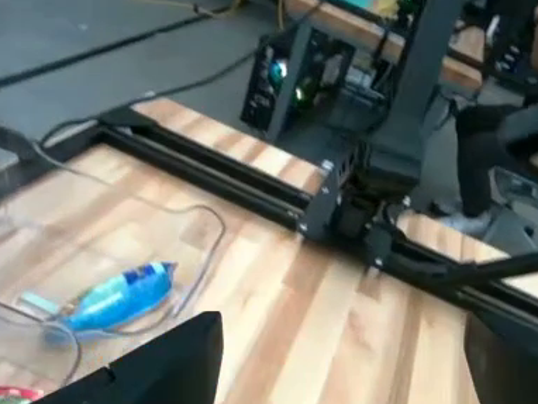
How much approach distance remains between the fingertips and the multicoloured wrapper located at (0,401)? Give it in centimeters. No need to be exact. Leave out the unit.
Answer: 17
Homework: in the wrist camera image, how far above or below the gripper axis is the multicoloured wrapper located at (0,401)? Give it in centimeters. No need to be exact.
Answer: down: 16
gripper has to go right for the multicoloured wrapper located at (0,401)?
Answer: No
